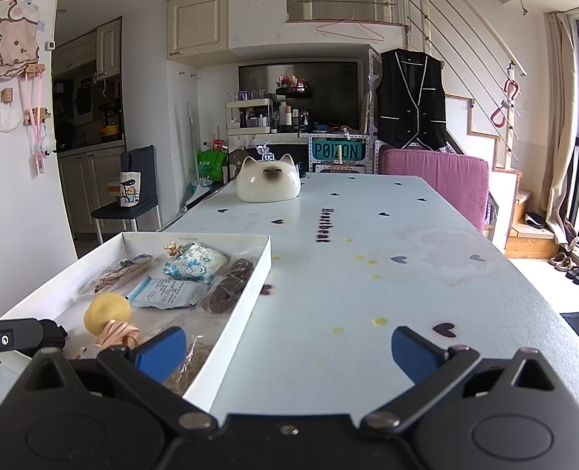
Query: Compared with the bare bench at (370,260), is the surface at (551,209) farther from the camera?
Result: Yes.
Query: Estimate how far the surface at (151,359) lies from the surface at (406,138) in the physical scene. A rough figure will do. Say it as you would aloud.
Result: Two hundred eleven centimetres.
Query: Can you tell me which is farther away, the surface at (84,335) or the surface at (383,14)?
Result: The surface at (383,14).
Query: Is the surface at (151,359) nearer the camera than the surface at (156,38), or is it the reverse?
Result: The surface at (151,359).
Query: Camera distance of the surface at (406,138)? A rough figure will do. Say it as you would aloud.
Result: One hundred ninety-two centimetres.
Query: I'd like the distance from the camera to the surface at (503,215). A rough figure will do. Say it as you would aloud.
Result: Two hundred three centimetres.
